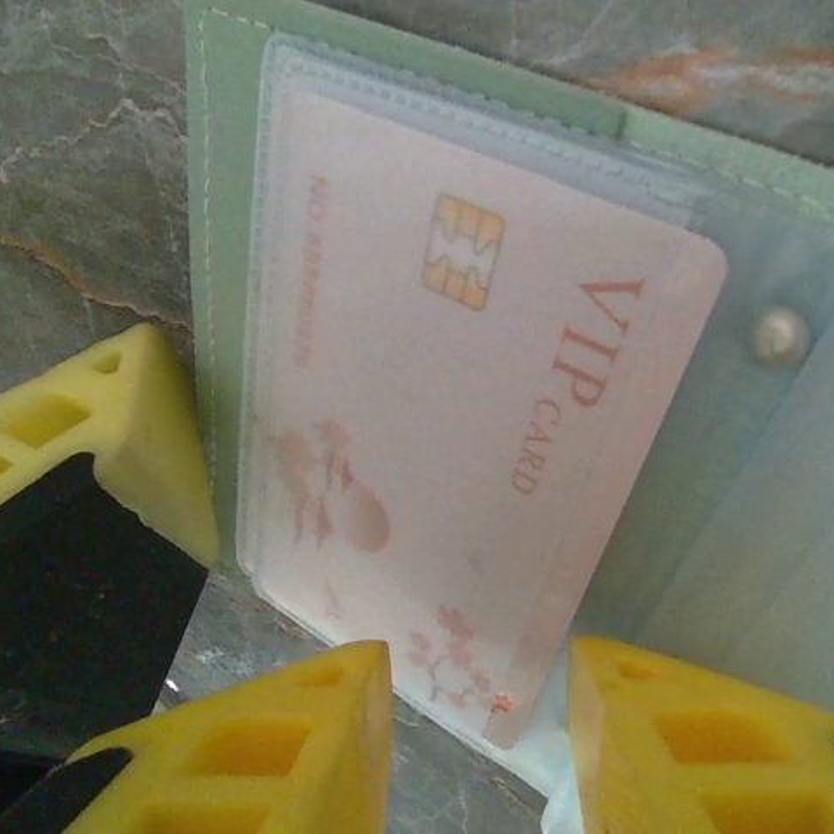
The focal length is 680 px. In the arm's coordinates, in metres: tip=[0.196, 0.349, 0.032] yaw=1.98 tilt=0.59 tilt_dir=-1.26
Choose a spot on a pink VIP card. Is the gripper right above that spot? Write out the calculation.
Pink VIP card: pixel (468, 469)
Spot straight below the gripper: (516, 623)
Error right in the picture ≈ -0.007 m
Error up in the picture ≈ 0.024 m
Picture right, in the arm's axes = (cos(yaw), sin(yaw)) = (cos(1.98), sin(1.98)) = (-0.398, 0.917)
Picture up, in the arm's axes = (-sin(yaw), cos(yaw)) = (-0.917, -0.398)
Move = error right × picture right + error up × picture up = -0.007 × (-0.398, 0.917) + 0.024 × (-0.917, -0.398) = (-0.019, -0.016) m
New position = tip + move = (0.196, 0.349) + (-0.019, -0.016) = (0.177, 0.333) m
Length of the move = √((-0.019)² + (-0.016)²) = 0.025 m
Lined up (within 0.02 m)? 0.025 ≥ 0.02, so no
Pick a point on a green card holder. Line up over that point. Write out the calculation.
Green card holder: pixel (225, 209)
Spot straight below the gripper: (516, 623)
Error right in the picture ≈ -0.051 m
Error up in the picture ≈ 0.057 m
Picture right, in the arm's axes = (cos(yaw), sin(yaw)) = (cos(1.98), sin(1.98)) = (-0.398, 0.917)
Picture up, in the arm's axes = (-sin(yaw), cos(yaw)) = (-0.917, -0.398)
Move = error right × picture right + error up × picture up = -0.051 × (-0.398, 0.917) + 0.057 × (-0.917, -0.398) = (-0.032, -0.069) m
New position = tip + move = (0.196, 0.349) + (-0.032, -0.069) = (0.164, 0.280) m
Length of the move = √((-0.032)² + (-0.069)²) = 0.076 m
Already lined up (within 0.02 m)? 0.076 ≥ 0.02, so no
